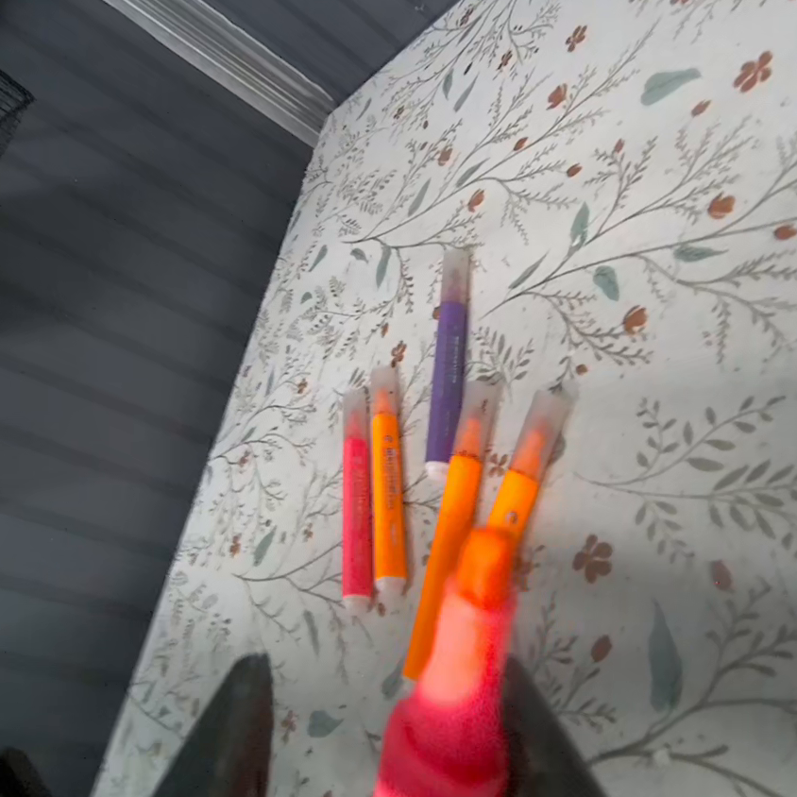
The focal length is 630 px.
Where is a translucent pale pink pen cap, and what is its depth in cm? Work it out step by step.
Pixel: (552, 403)
Opposite edges: (524, 473), (559, 385)
Size in pixels = √((559 - 524)² + (473 - 385)²) = 95 px
True size ≈ 4.1 cm
Distance = focal length × true size / size in pixels = 630 × 4.1 / 95 = 27.2 cm
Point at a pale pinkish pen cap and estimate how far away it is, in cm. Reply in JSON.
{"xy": [357, 396], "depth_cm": 41.3}
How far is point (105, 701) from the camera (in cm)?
58.2
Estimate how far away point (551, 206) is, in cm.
34.1
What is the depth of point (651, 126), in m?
0.304
